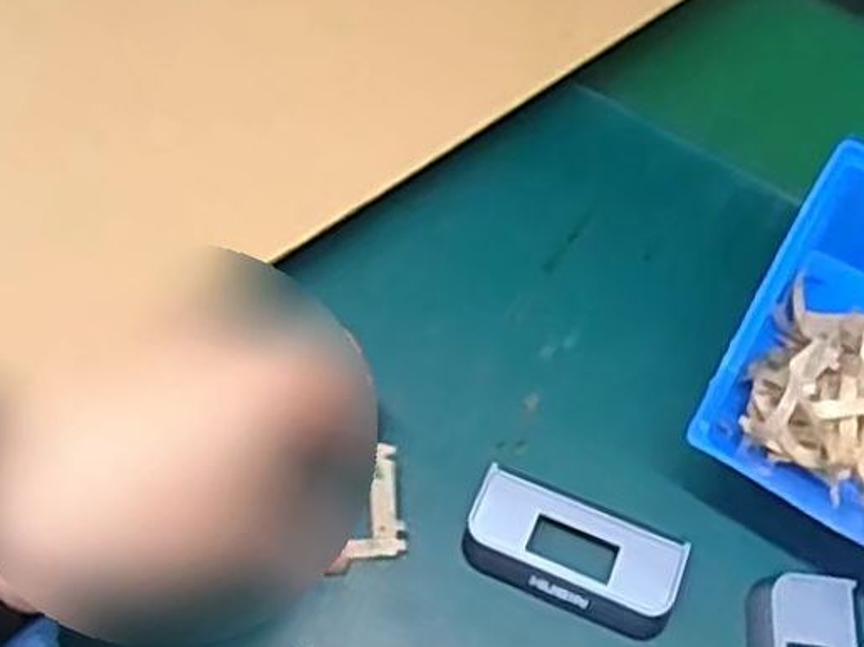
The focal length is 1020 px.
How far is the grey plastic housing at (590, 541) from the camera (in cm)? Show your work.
Edges: (468, 512), (678, 598)
Real span ≈ 7.9 cm
Span in pixels = √((678 - 468)² + (598 - 512)²) = 227 px
Distance from the camera = focal length × real span / span in pixels = 1020 × 7.9 / 227 = 35.5 cm
